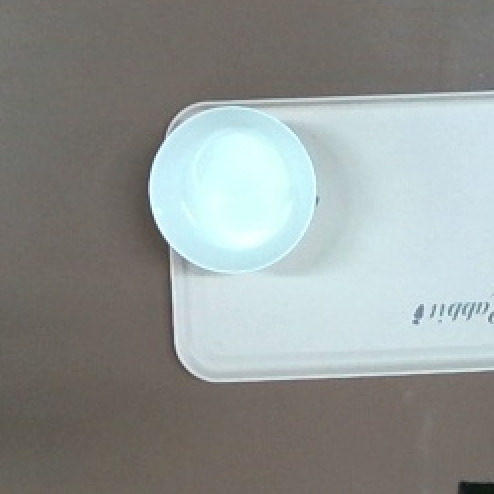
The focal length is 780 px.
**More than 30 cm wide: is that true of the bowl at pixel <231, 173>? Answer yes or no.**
No

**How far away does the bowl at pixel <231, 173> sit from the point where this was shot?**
586 mm

